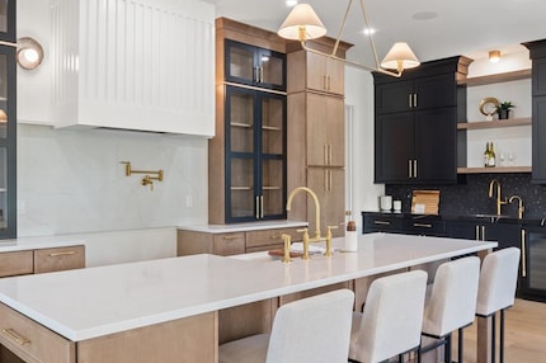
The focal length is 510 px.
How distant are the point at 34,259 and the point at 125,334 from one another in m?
2.13

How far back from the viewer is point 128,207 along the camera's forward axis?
4.46 metres

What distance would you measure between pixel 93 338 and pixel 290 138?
4.18 m

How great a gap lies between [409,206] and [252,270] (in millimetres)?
5094

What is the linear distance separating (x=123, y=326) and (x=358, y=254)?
169 centimetres

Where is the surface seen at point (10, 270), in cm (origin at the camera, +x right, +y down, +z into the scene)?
(-168, 57, 323)

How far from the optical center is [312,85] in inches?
213

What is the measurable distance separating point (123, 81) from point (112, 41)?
31cm

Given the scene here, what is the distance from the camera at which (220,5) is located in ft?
14.8

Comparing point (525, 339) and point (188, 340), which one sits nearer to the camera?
point (188, 340)

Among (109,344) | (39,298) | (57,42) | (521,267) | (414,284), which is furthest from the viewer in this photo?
(521,267)

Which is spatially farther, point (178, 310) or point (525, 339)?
point (525, 339)

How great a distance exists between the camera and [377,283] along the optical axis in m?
2.17

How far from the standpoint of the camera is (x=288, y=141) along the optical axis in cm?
550

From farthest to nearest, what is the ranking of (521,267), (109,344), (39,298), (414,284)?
(521,267)
(414,284)
(39,298)
(109,344)

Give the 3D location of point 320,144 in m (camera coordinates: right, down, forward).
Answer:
(0.51, -0.40, 5.46)

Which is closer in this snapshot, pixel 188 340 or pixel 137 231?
pixel 188 340

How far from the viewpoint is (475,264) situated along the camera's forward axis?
271 centimetres

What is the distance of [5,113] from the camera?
3559 millimetres

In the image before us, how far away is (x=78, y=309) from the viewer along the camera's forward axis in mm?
1647

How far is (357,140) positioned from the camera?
6.94m

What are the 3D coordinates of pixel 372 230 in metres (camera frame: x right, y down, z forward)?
(1.32, 0.65, 6.80)

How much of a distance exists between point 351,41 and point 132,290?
434 centimetres
